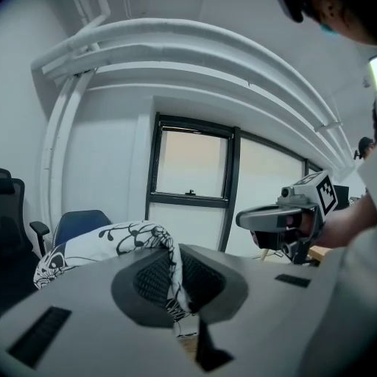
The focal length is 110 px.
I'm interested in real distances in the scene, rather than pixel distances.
What is the direct line distance between the spot at pixel (231, 250) and the spot at pixel (163, 186)?

About 3.8 feet.

Estimate the distance between the camera and the spot at pixel (135, 150).

About 2.5 feet.

From the camera, how far is the spot at pixel (266, 181)?

About 4.5 feet.

Estimate how far the spot at pixel (266, 181) lies from the spot at pixel (212, 237) in the physical scene.

About 3.3 feet.

Distance of the spot at pixel (237, 237) from the lens?

About 4.2 feet.

What's the distance to the spot at pixel (199, 200) from the camera position?

About 3.8 feet.

